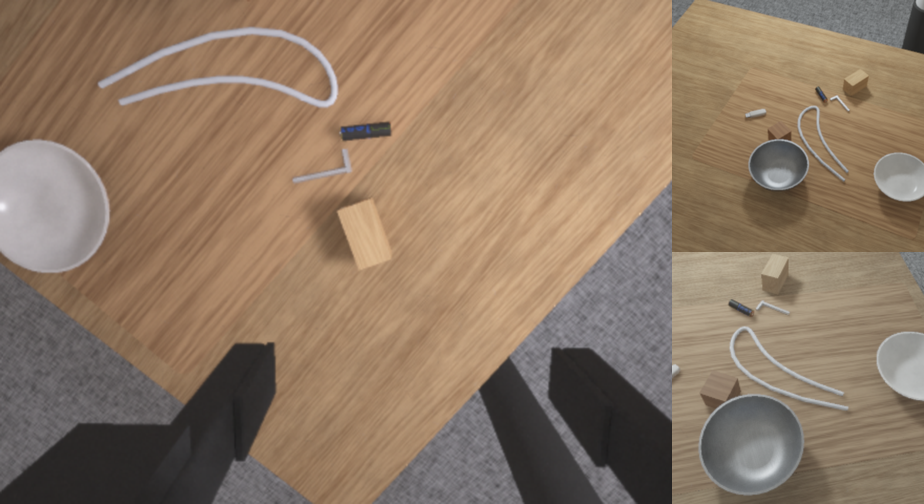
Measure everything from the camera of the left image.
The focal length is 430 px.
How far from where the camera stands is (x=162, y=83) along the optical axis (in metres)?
0.451

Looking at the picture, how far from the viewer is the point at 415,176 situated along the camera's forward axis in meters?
0.434

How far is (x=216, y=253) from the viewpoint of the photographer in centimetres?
47.5

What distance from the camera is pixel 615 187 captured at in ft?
1.341

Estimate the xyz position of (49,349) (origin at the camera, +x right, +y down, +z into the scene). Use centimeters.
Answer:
(-76.2, 25.6, 127.5)

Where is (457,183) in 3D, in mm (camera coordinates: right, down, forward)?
(125, -70, 429)

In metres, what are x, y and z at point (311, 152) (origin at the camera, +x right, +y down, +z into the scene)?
(-0.023, -0.102, 0.443)

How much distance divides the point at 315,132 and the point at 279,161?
47 mm

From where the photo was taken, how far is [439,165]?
429mm

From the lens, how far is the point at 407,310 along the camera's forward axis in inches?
18.10

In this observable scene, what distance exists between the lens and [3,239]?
0.474 m

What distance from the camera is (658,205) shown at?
0.995 metres

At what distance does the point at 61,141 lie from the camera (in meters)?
0.475
